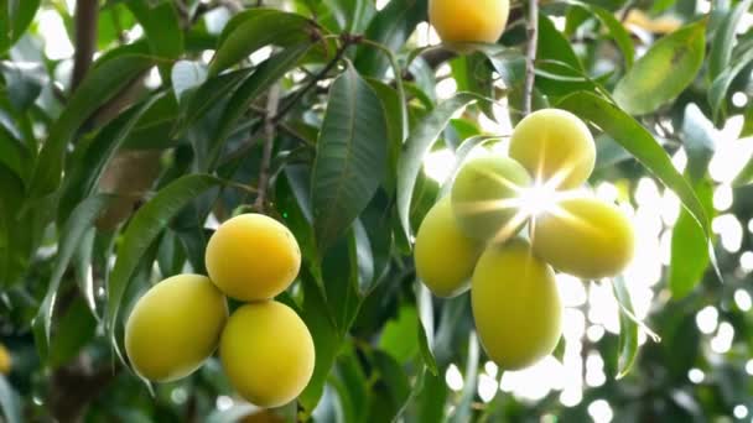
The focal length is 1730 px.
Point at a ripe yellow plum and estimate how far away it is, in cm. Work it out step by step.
Pixel: (515, 306)
Edge pixels: (507, 244), (524, 366)
Apparent span = √((524 - 507)² + (366 - 244)²) = 123 px
True span ≈ 5.2 cm
Distance = focal length × true span / apparent span = 1730 × 5.2 / 123 = 73.1 cm
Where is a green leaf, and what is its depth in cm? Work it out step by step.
Pixel: (347, 157)
Edge pixels: (323, 250), (361, 78)
Apparent span = √((361 - 323)² + (250 - 78)²) = 176 px
True span ≈ 8.2 cm
Distance = focal length × true span / apparent span = 1730 × 8.2 / 176 = 80.6 cm
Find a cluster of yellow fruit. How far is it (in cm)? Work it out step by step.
Pixel: (512, 260)
Edge pixels: (482, 344), (571, 114)
Apparent span = √((571 - 482)² + (344 - 114)²) = 247 px
True span ≈ 10.4 cm
Distance = focal length × true span / apparent span = 1730 × 10.4 / 247 = 72.8 cm
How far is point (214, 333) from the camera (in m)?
0.787
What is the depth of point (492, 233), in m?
0.719
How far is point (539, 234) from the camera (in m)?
0.731
